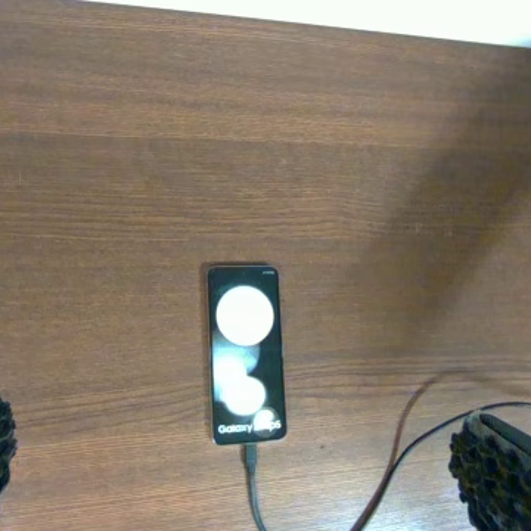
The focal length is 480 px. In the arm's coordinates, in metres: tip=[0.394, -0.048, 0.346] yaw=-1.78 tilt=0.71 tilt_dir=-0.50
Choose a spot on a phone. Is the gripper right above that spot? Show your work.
Phone: pixel (247, 357)
Where the gripper would land: (149, 386)
Gap right in the image ≈ 0.089 m
Gap up in the image ≈ 0.027 m
Image right, in the arm's axes = (cos(yaw), sin(yaw)) = (cos(-1.78), sin(-1.78)) = (-0.208, -0.978)
Image up, in the arm's axes = (-sin(yaw), cos(yaw)) = (0.978, -0.208)
Move = gap right * image right + gap up * image up = 0.089 * (-0.208, -0.978) + 0.027 * (0.978, -0.208) = (0.008, -0.093) m
Goal = tip + move = (0.394, -0.048) + (0.008, -0.093) = (0.402, -0.141) m
Length of the move = sqrt(0.008^2 + (-0.093)^2) = 0.093 m
Lined up (within 0.02 m)? 0.093 >= 0.02, so no
